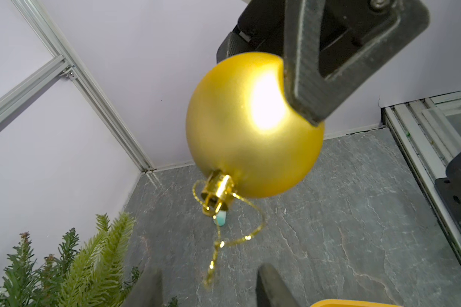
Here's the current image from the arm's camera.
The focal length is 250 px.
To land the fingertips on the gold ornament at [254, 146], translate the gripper 17 mm right, 47 mm up and 12 mm forward.
